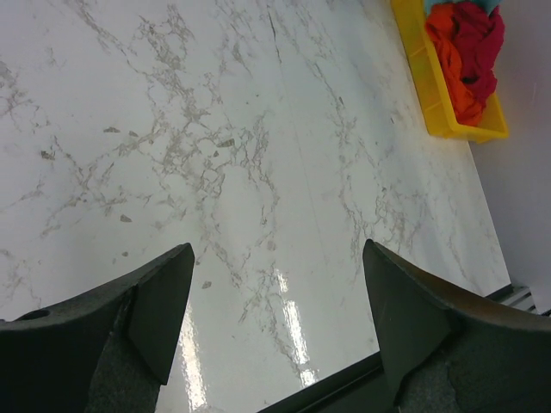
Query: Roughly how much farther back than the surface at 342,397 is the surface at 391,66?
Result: 25.5 cm
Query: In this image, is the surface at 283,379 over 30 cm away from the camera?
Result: Yes
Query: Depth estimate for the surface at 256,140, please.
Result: 43.2 cm
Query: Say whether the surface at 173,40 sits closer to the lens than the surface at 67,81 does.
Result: No
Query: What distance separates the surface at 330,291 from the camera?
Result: 44.0 cm
